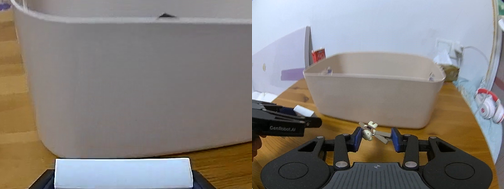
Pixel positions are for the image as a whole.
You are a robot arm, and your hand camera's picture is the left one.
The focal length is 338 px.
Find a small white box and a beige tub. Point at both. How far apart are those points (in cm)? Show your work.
Small white box: at (121, 174), depth ≈ 13.6 cm
Beige tub: at (191, 82), depth ≈ 18.3 cm
Difference in the image plane ≈ 5.5 cm
Depth difference = 18.3 - 13.6 = 4.7 cm
Straight-line distance = √(difference in the image plane² + depth difference²) = √(5.5² + 4.7²) = 7.2 cm
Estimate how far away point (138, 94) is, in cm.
18.3
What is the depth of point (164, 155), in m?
0.24
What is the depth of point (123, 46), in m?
0.16
